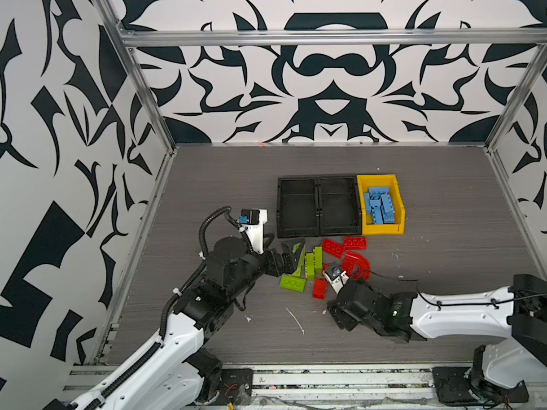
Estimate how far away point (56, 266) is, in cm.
74.5
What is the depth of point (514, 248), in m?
1.028
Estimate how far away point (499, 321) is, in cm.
47.5
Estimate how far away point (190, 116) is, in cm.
117.9
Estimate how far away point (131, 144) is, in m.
1.049
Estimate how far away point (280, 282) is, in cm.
90.5
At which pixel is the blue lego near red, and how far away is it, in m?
(386, 203), 1.016 m
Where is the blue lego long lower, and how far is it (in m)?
(373, 204), 1.029 m
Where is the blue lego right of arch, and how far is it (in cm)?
(388, 216), 102.4 cm
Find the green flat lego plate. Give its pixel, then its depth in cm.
(301, 271), 91.5 cm
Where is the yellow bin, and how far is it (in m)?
(369, 228), 0.978 m
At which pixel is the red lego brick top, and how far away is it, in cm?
(350, 243), 97.3 cm
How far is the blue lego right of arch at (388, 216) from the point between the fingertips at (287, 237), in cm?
36.8
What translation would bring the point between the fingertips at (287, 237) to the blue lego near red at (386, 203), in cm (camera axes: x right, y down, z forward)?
27.6, -6.2, 22.6
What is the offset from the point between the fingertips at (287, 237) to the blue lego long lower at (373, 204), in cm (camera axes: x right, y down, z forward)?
23.9, -6.0, 23.9
